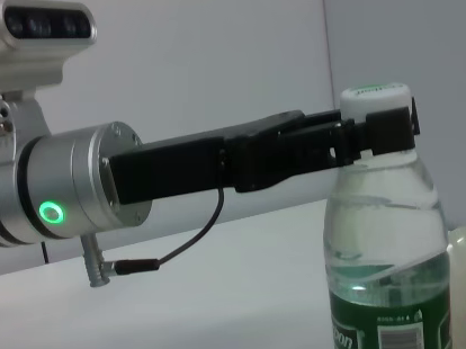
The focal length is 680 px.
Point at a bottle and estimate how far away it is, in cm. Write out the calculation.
Position in the image: (384, 231)
Opposite edges: (332, 307), (448, 299)
Size in pixels = sqrt((448 - 332)**2 + (307 - 299)**2) = 116 px
Actual size ~ 5.8 cm
Distance = focal length * actual size / size in pixels = 680 * 5.8 / 116 = 34.0 cm
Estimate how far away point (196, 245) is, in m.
0.72
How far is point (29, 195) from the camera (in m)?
0.36
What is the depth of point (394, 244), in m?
0.33
